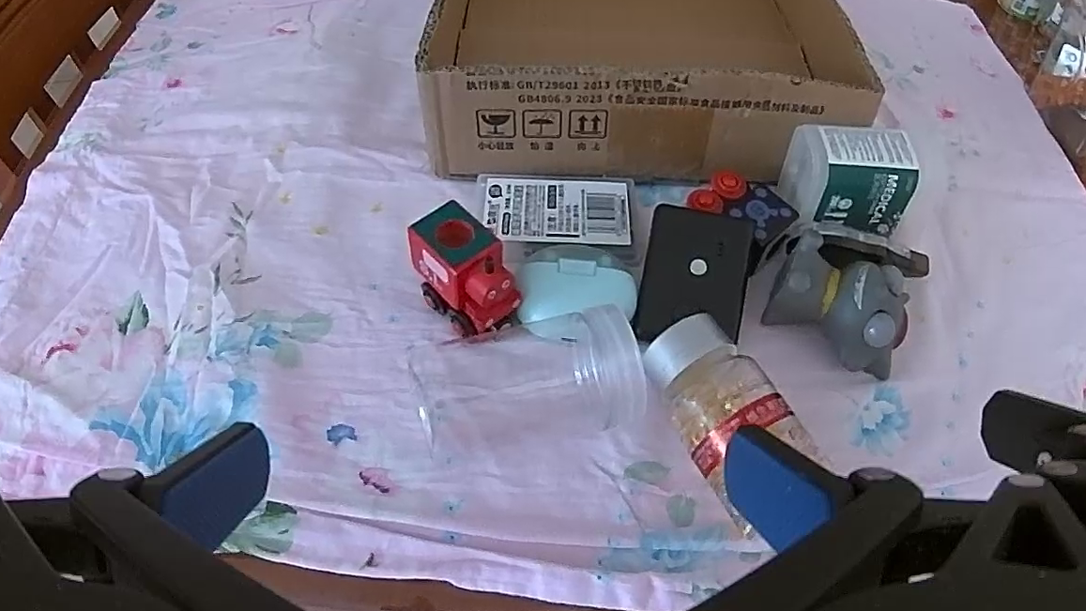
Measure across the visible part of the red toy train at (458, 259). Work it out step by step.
Real size ≈ 6.1 cm
Opposite edges: (438, 207), (487, 333)
Size in pixels = √((487 − 438)² + (333 − 207)²) = 135 px
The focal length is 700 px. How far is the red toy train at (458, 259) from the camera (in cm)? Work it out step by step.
Depth = focal length × real size ÷ size in pixels = 700 × 6.1 ÷ 135 = 31.6 cm
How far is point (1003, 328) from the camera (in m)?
0.318
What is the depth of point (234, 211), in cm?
38.0
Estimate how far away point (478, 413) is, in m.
0.306
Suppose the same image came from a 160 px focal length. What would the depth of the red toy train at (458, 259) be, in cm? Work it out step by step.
Depth = focal length × real size ÷ size in pixels = 160 × 6.1 ÷ 135 = 7.2 cm
